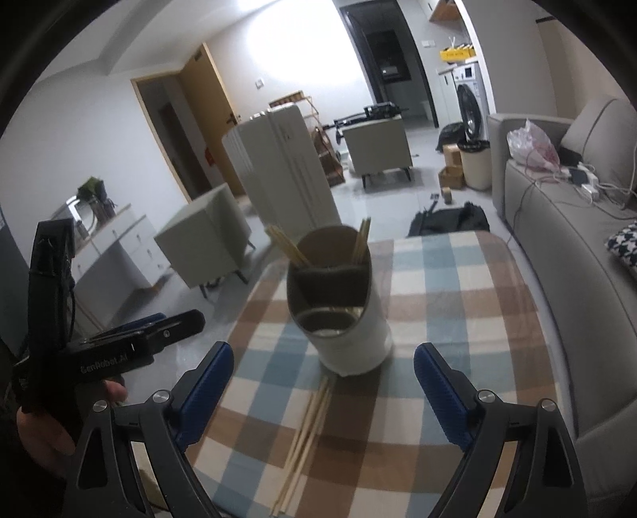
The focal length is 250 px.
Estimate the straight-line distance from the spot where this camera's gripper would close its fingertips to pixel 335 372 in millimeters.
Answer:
242

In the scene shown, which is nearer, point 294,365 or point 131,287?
point 294,365

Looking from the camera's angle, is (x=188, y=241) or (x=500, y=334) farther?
(x=188, y=241)

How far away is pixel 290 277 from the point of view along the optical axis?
1.029 feet

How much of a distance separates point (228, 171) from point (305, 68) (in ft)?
5.475

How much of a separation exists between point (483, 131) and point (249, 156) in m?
1.545

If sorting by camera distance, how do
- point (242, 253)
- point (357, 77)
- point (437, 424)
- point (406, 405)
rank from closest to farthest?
point (437, 424) < point (406, 405) < point (242, 253) < point (357, 77)

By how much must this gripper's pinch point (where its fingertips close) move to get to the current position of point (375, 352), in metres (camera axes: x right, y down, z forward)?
(0.064, 0.062, 0.177)

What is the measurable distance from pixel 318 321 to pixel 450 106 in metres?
3.300

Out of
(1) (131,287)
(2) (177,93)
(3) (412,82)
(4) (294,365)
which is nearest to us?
(4) (294,365)

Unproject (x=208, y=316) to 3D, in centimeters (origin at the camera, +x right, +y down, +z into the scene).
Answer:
(-60.8, 20.4, 116.8)

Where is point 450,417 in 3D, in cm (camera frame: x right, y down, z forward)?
(4.7, 5.2, 7.2)

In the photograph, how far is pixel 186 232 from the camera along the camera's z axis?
1030 mm

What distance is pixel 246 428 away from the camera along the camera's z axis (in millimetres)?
308

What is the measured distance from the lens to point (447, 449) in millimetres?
207

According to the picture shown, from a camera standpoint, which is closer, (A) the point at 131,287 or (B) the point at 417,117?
(A) the point at 131,287

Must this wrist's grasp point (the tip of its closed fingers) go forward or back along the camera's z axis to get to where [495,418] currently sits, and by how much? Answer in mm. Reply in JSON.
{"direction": "back", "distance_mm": 73}

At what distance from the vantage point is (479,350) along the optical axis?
286 millimetres

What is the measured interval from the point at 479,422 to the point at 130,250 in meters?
2.034

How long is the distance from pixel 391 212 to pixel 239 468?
54.39 inches

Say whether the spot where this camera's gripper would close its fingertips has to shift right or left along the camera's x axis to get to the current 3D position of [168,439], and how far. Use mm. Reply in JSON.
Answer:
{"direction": "left", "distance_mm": 48}

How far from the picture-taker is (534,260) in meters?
0.643

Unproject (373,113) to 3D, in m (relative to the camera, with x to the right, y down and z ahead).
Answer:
(0.338, -1.148, 1.424)

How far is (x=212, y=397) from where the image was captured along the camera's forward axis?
85 mm

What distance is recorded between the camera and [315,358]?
1.239 feet

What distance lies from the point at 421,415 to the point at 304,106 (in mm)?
2816

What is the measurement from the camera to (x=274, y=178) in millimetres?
957
